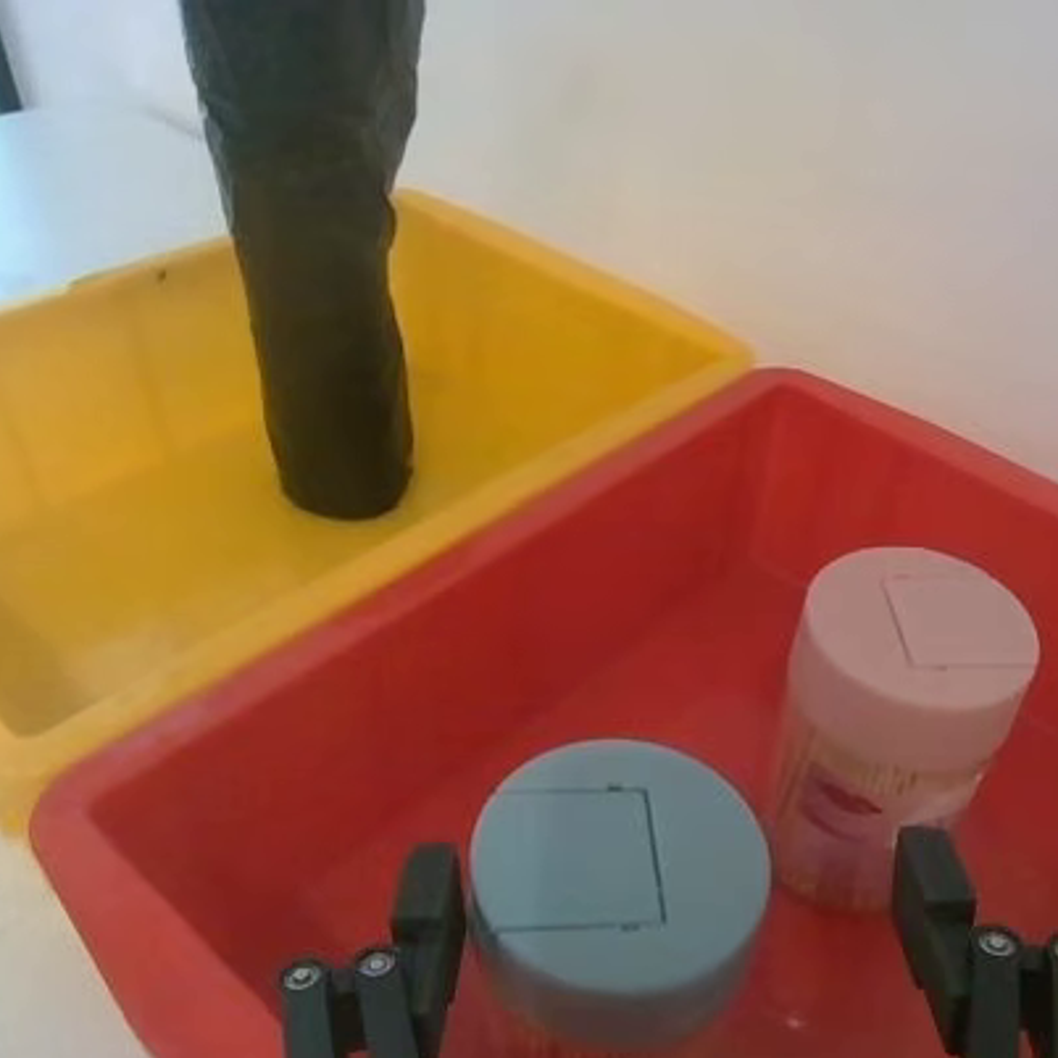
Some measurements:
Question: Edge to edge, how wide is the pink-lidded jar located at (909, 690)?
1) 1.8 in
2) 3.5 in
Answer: 1) 1.8 in

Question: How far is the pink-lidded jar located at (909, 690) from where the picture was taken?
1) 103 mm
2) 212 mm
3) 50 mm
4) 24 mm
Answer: 2) 212 mm

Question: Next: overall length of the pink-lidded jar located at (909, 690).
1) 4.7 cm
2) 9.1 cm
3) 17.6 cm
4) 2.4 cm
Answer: 2) 9.1 cm

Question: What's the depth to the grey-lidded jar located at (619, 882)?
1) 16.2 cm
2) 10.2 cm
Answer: 1) 16.2 cm

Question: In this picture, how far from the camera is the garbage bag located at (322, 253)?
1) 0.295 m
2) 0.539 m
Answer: 1) 0.295 m

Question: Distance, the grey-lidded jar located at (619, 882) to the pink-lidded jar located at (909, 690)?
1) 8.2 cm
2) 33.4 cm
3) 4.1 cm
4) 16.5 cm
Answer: 1) 8.2 cm

